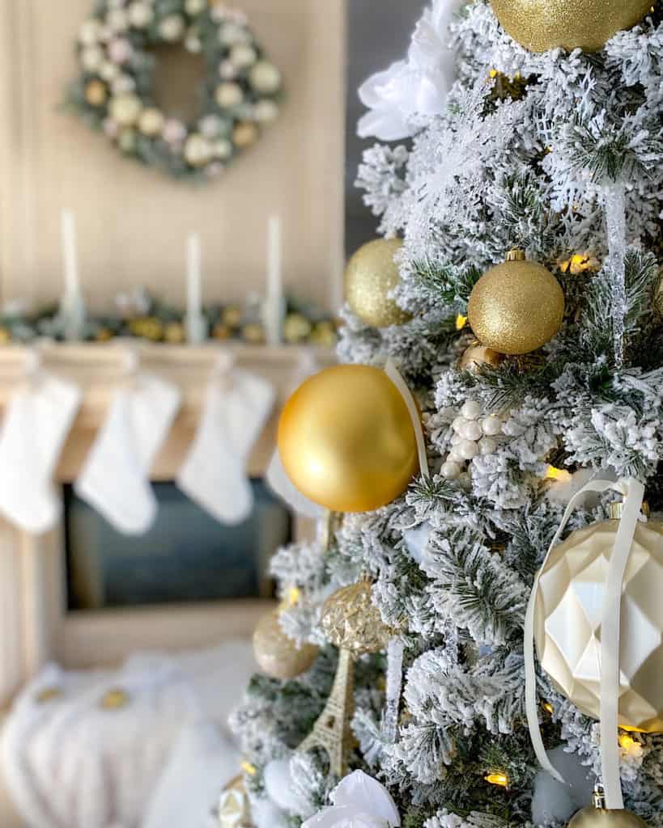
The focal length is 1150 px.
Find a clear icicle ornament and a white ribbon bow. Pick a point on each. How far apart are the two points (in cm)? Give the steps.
Clear icicle ornament: pixel (617, 261), depth: about 67.5 cm
White ribbon bow: pixel (605, 640), depth: about 63.2 cm
Gap across the image: about 21.4 cm
Depth gap = 67.5 - 63.2 = 4.3 cm
Total distance = sqrt(gap across the image^2 + depth gap^2) = sqrt(21.4^2 + 4.3^2) = 21.8 cm
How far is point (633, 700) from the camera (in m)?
0.643
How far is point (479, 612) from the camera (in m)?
0.690
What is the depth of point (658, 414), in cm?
66.4
